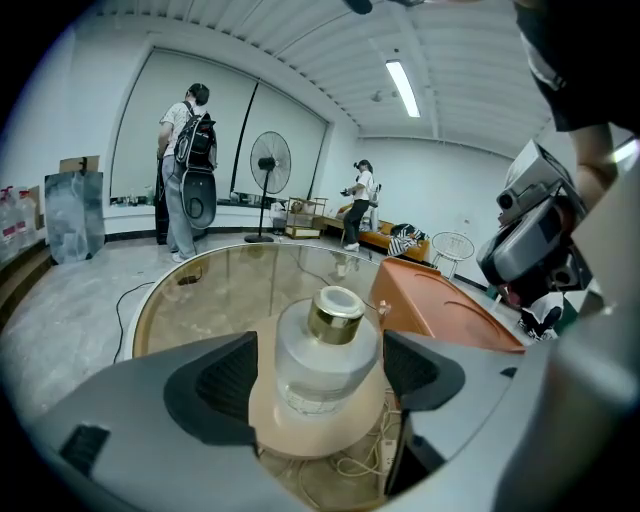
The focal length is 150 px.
does the camera sit more than 0.8 m from the standing fan at pixel <267, 161>
Return a boolean.
True
Looking at this photo, is the spot at pixel <245, 192> farther from the camera than the spot at pixel <391, 220>? Return a boolean.
False
Which is further into the scene, the spot at pixel <400, 239> or the spot at pixel <247, 152>?
The spot at pixel <400, 239>
For my depth test, please say which of the spot at pixel <439, 197> and the spot at pixel <220, 171> is the farther object.
The spot at pixel <439, 197>
Tell me the distance between the camera and the spot at pixel <285, 184>. (in m)
~2.08 m
